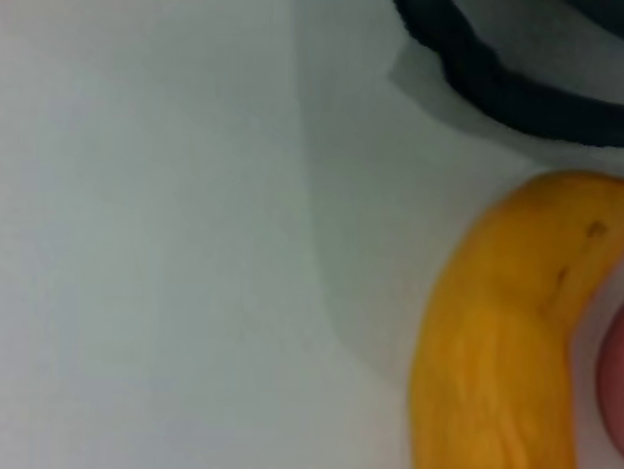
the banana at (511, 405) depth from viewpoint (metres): 0.206
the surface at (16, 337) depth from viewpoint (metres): 0.221
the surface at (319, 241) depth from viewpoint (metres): 0.253
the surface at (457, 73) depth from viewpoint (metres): 0.274
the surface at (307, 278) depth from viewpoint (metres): 0.249
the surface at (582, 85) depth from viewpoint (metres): 0.283
